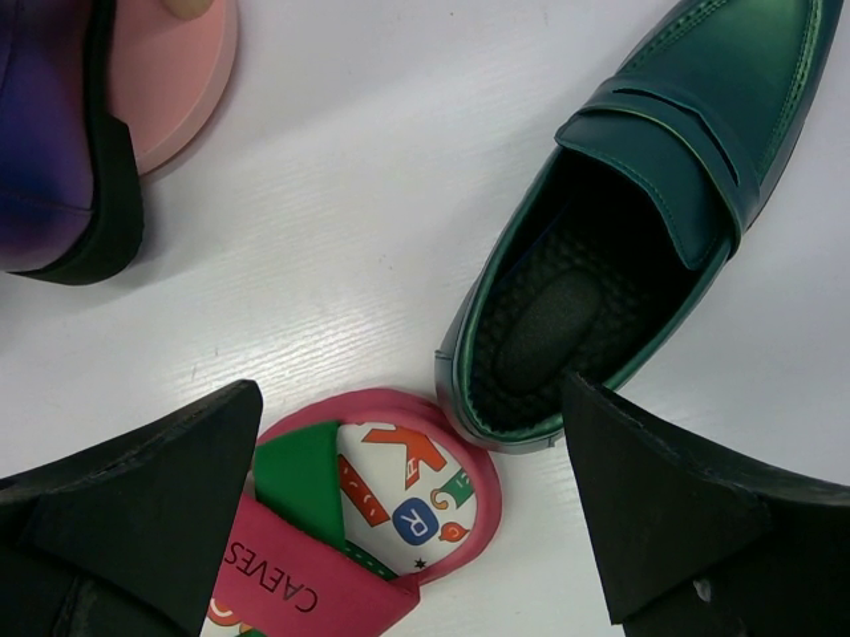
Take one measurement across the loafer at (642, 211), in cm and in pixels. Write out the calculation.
Actual size: about 8.3 cm
Endpoints: (552, 155), (724, 262)
Apparent size = sqrt((724 - 552)^2 + (262 - 155)^2) = 203 px
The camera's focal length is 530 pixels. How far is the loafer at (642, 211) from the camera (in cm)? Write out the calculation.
Depth = focal length * actual size / apparent size = 530 * 8.3 / 203 = 21.7 cm
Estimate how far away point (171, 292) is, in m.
0.313
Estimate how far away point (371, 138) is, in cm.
30.3
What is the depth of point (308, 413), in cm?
28.0
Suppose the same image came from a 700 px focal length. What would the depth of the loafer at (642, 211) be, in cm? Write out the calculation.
Depth = focal length * actual size / apparent size = 700 * 8.3 / 203 = 28.6 cm
